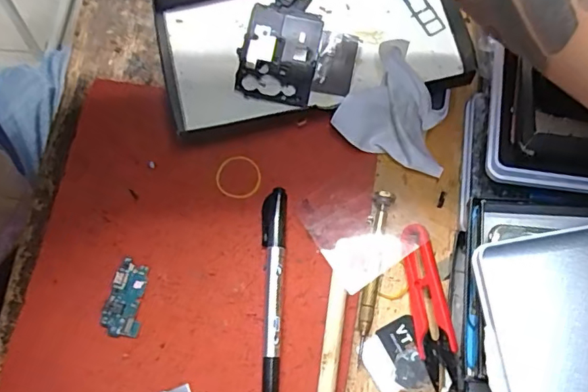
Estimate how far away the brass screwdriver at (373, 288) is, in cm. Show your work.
Edge pixels: (384, 191), (361, 363)
True size across the line of sight ~ 10.8 cm
Size in pixels = sqrt((384 - 361)**2 + (363 - 191)**2) = 174 px
Focal length ~ 500 px
Depth = focal length * true size / size in pixels = 500 * 10.8 / 174 = 31.0 cm
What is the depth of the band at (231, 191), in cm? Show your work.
Edge pixels: (214, 179), (262, 179)
True size across the line of sight ~ 3.1 cm
Size in pixels = 262 - 214 = 48 px
Depth = focal length * true size / size in pixels = 500 * 3.1 / 48 = 32.3 cm
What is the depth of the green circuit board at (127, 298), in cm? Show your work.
Edge pixels: (130, 258), (116, 338)
True size across the line of sight ~ 4.9 cm
Size in pixels = sqrt((130 - 116)**2 + (338 - 258)**2) = 81 px
Depth = focal length * true size / size in pixels = 500 * 4.9 / 81 = 30.2 cm
